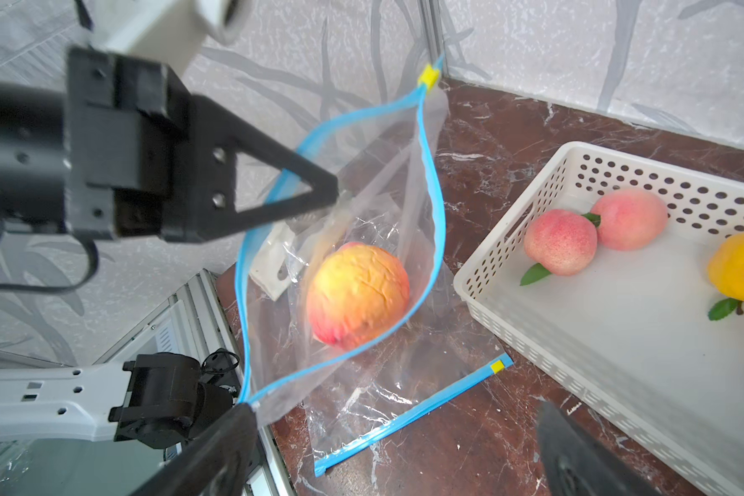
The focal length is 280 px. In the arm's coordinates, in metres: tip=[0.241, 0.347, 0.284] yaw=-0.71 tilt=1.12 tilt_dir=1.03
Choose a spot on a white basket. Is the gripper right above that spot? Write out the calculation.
White basket: at (683, 378)
Spot straight below the gripper: (475, 455)
Offset right in the picture ≈ 0.214 m
Offset up in the picture ≈ 0.059 m
Picture right, in the arm's axes = (cos(yaw), sin(yaw)) = (cos(-0.71), sin(-0.71)) = (0.758, -0.652)
Picture up, in the arm's axes = (-sin(yaw), cos(yaw)) = (0.652, 0.758)
Move = offset right · picture right + offset up · picture up = 0.214 · (0.758, -0.652) + 0.059 · (0.652, 0.758) = (0.201, -0.095) m
New position = tip + move = (0.241, 0.347) + (0.201, -0.095) = (0.442, 0.252) m
Length of the move = √(0.201² + (-0.095)²) = 0.222 m
Lined up (within 0.02 m)? 0.222 ≥ 0.02, so no
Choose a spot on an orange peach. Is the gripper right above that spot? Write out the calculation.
Orange peach: at (633, 214)
Spot straight below the gripper: (475, 455)
Offset right in the picture ≈ 0.215 m
Offset up in the picture ≈ 0.209 m
Picture right, in the arm's axes = (cos(yaw), sin(yaw)) = (cos(-0.71), sin(-0.71)) = (0.758, -0.652)
Picture up, in the arm's axes = (-sin(yaw), cos(yaw)) = (0.652, 0.758)
Move = offset right · picture right + offset up · picture up = 0.215 · (0.758, -0.652) + 0.209 · (0.652, 0.758) = (0.299, 0.018) m
New position = tip + move = (0.241, 0.347) + (0.299, 0.018) = (0.540, 0.365) m
Length of the move = √(0.299² + 0.018²) = 0.300 m
Lined up (within 0.02 m)? 0.300 ≥ 0.02, so no
